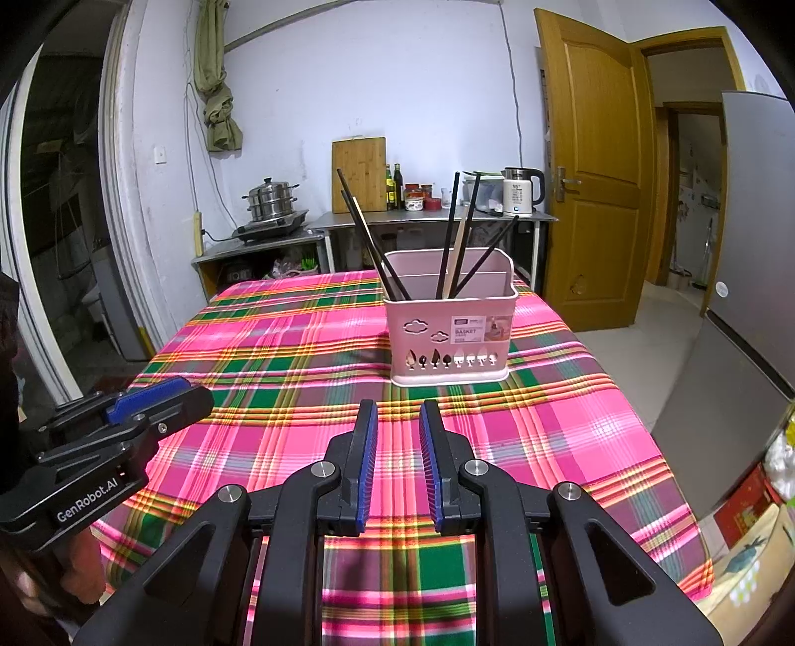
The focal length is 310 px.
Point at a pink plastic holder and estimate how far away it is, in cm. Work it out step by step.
Pixel: (448, 342)
Edges: (387, 319), (513, 315)
Span in pixels = √((513 - 387)² + (319 - 315)²) = 126 px
True span ≈ 13.7 cm
Depth = focal length × true span / span in pixels = 310 × 13.7 / 126 = 33.7 cm
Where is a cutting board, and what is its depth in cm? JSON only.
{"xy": [360, 158], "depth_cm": 149.3}
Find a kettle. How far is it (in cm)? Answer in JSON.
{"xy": [517, 185], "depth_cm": 119.2}
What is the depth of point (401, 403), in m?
0.337
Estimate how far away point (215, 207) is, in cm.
144.8
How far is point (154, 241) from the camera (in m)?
1.016
